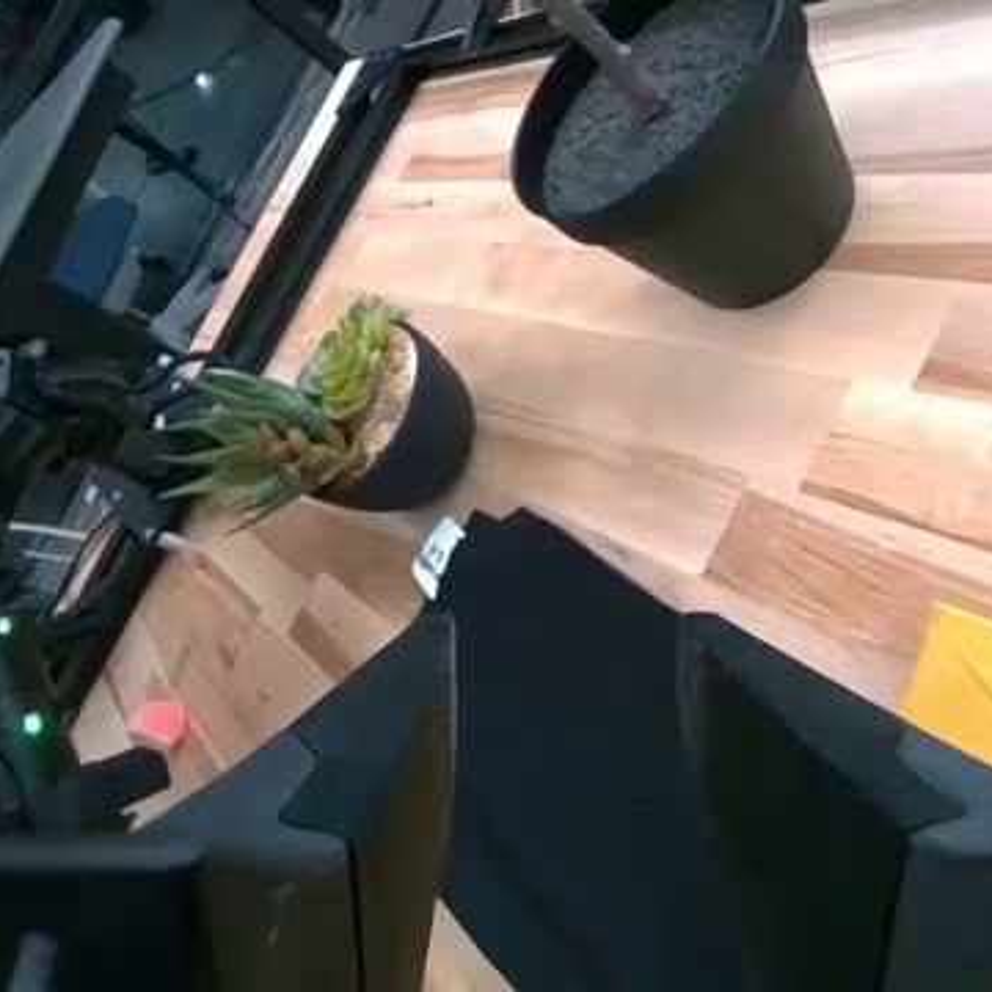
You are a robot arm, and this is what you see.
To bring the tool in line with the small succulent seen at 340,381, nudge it left.
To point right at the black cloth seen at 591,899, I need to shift 22 mm to the right and 181 mm down.
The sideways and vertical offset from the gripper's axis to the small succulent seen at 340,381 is 88 mm to the left and 48 mm down.
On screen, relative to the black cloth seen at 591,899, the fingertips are higher.
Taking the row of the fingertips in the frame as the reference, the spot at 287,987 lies below it.
